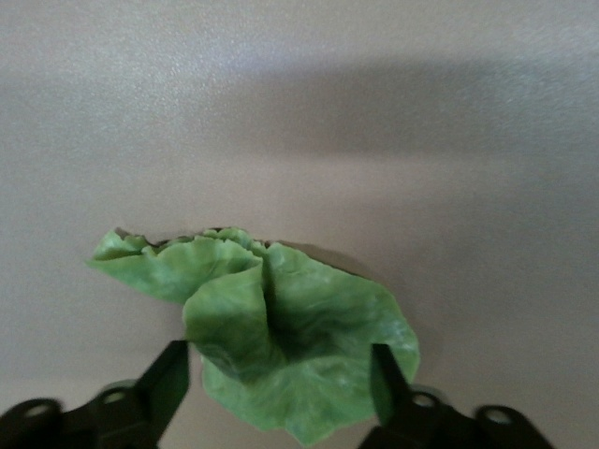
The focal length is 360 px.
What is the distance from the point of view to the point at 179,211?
0.150 meters

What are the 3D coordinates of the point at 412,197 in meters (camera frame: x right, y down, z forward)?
(0.044, -0.012, 0.145)

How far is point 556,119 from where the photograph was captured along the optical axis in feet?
0.439

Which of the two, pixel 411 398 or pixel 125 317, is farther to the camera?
pixel 125 317

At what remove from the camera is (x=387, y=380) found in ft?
0.399

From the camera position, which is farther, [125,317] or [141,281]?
[125,317]

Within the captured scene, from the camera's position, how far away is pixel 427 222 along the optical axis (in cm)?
14.9

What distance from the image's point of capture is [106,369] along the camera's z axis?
0.178 m

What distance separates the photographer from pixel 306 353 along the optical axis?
15.5cm

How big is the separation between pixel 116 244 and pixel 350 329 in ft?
0.339

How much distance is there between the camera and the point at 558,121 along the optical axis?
0.439ft

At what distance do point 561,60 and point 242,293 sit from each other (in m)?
0.141

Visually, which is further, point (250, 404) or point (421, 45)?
point (250, 404)

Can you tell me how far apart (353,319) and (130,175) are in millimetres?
106

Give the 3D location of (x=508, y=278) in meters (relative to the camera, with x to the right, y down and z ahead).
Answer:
(0.090, 0.022, 0.156)

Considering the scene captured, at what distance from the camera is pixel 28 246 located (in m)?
0.157

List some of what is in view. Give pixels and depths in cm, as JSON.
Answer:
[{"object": "lettuce", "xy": [289, 328], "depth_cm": 15.1}]

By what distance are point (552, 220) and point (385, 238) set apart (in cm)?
6.8
